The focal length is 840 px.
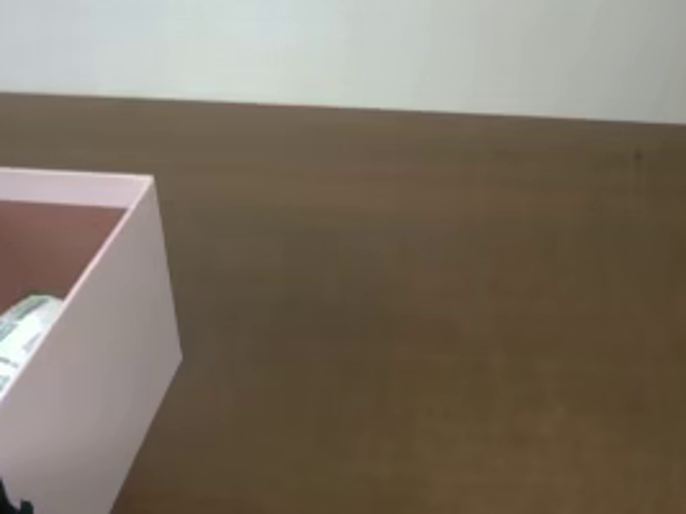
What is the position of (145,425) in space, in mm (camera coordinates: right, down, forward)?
(-78, 67, 347)

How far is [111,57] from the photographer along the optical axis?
25.09 inches

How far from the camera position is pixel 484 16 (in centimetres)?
57.6

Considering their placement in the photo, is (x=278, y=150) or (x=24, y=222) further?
(x=278, y=150)

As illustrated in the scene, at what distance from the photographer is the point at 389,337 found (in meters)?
0.40

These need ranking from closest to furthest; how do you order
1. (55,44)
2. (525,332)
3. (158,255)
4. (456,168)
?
(158,255) → (525,332) → (456,168) → (55,44)

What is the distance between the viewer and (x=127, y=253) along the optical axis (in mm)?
311

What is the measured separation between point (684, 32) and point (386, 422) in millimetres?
379

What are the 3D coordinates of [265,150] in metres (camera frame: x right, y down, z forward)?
(-0.051, -0.073, 0.571)

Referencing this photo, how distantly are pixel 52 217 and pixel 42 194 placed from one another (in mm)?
10

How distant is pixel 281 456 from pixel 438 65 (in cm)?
35.6

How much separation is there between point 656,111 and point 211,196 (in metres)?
0.33

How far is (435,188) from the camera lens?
520 millimetres

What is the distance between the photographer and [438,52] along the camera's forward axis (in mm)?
597

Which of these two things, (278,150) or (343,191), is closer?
(343,191)

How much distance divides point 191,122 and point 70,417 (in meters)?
0.37

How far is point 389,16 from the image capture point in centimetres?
58.7

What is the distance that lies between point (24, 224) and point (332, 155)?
25.1cm

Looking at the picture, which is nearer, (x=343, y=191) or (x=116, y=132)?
(x=343, y=191)

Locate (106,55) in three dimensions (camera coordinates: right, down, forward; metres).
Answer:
(-0.176, -0.153, 0.637)

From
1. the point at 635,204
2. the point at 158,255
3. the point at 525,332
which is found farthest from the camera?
the point at 635,204

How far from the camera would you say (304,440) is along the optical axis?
13.52 inches

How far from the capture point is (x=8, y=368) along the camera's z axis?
0.995 feet
